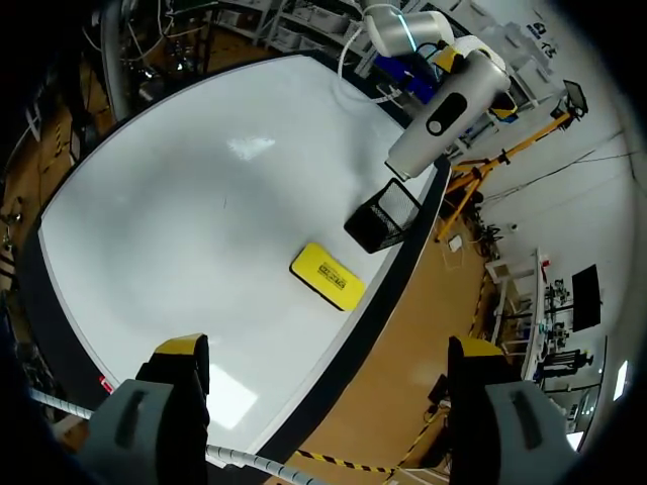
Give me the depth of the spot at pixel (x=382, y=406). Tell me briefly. Around 42.8 in.
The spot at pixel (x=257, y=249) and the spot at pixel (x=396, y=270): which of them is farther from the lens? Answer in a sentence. It would be the spot at pixel (x=396, y=270).
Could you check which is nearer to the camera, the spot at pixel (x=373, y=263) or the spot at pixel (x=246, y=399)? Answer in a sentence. The nearer one is the spot at pixel (x=246, y=399).
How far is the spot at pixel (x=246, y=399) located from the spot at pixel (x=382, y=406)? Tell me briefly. Somewhere around 51.1 in.
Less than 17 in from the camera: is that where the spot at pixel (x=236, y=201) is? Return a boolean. true
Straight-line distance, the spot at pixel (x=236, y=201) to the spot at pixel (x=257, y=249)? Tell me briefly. Estimated: 3.2 in.
